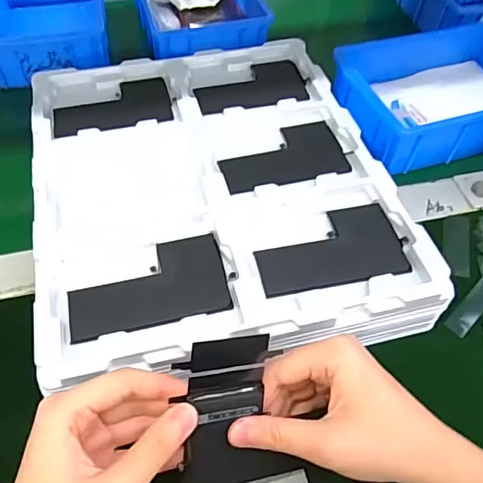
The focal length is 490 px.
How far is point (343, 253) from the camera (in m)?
0.353
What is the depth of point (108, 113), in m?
0.446
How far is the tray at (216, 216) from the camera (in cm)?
39.8
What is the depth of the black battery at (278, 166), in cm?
41.0
